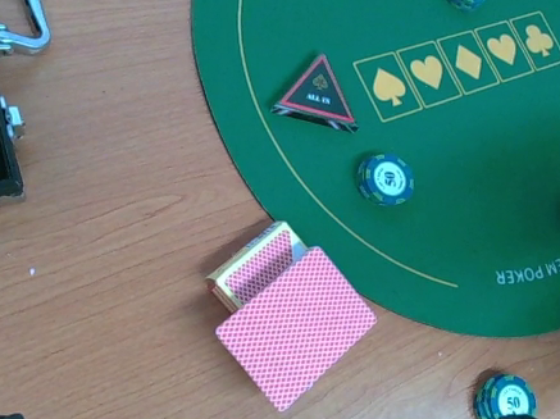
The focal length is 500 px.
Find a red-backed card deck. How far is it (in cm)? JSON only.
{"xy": [303, 322], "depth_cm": 31.4}
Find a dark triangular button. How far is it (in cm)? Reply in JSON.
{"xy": [314, 100], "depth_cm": 37.7}
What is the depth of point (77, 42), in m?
0.349
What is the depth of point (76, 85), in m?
0.342
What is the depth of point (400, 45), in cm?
42.3
